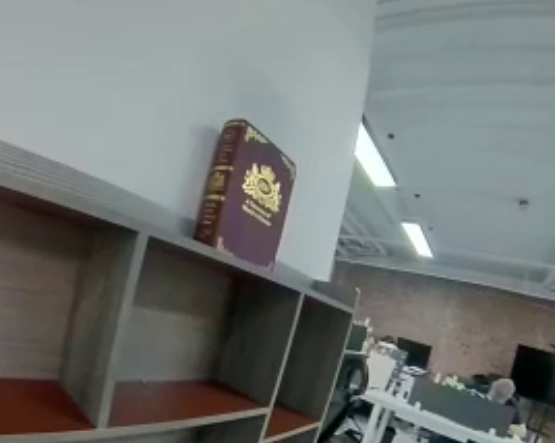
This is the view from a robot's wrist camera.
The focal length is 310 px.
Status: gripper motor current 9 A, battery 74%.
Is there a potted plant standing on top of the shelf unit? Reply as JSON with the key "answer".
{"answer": "no"}
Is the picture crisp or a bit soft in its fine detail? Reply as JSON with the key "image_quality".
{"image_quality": "a bit soft, with fine details blurred"}
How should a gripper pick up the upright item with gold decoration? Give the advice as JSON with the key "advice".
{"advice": "Grip it gently across its thickness, front and back, keep it upright, and lift it straight up before moving away from the wall."}
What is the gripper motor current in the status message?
9 A
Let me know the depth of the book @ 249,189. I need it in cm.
51.3
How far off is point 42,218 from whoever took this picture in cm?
30.9
